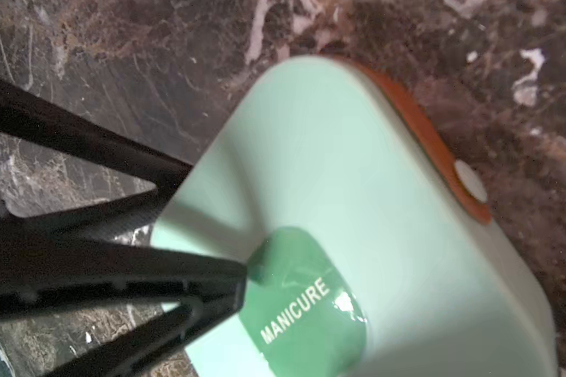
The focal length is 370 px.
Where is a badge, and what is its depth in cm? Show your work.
Position in the image: (305, 309)
Endpoints: (257, 250), (340, 374)
Apparent size = √((340 - 257)² + (374 - 250)²) = 149 px
Real size ≈ 4.0 cm
Depth = focal length · real size / apparent size = 370 · 4.0 / 149 = 9.9 cm
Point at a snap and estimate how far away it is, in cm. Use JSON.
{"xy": [470, 180], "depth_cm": 9.1}
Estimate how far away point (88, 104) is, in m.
0.188
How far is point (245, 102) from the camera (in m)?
0.100
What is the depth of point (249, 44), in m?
0.131
